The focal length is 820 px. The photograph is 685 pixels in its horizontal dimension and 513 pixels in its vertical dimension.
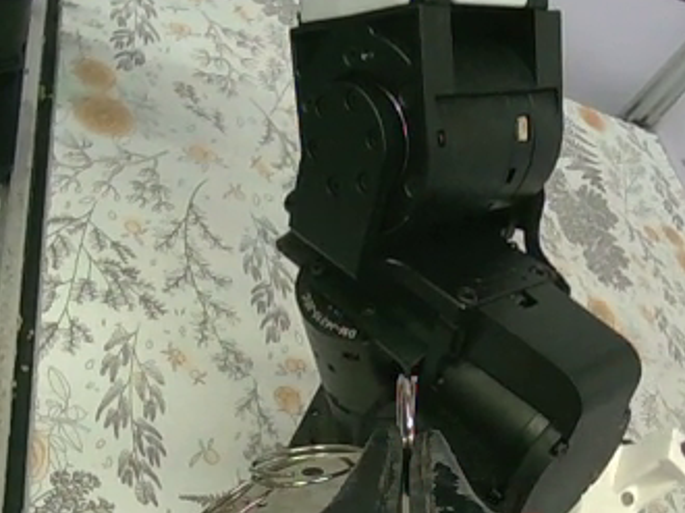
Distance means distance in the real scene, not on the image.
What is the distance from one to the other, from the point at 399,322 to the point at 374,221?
3.8 centimetres

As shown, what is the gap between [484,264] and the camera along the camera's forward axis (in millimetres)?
261

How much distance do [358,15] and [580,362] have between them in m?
0.118

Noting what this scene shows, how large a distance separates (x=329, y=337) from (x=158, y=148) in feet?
1.107

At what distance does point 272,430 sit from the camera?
0.467 m

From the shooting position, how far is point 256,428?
46.3cm

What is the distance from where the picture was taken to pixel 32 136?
1.752ft

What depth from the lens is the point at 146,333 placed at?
18.58 inches

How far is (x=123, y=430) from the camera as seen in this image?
42.5 cm

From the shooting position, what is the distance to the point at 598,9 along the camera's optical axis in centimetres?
95.4

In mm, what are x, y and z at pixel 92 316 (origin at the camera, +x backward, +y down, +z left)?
(-463, 34, 138)

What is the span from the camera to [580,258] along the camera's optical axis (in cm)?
74.7

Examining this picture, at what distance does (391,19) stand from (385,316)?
0.091 m

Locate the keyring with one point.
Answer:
[403, 395]

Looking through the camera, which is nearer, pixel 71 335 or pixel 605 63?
pixel 71 335

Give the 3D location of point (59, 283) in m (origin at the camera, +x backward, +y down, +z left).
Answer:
(-0.467, 0.016, 0.157)

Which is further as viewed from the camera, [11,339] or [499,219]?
[11,339]

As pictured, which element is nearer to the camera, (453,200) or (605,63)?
(453,200)
